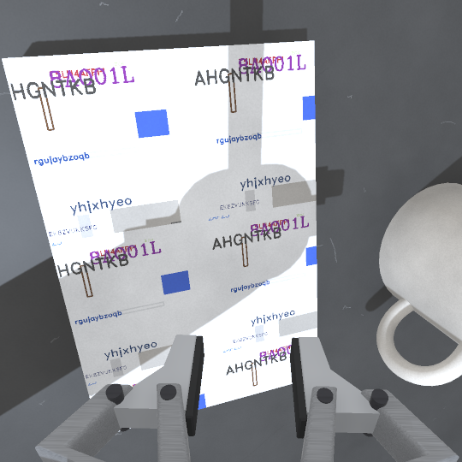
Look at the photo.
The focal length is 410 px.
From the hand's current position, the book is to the left.
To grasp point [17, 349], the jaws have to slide left.
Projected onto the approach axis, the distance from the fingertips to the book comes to 70 mm.
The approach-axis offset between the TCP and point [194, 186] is 75 mm.
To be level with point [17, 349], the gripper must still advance 49 mm.
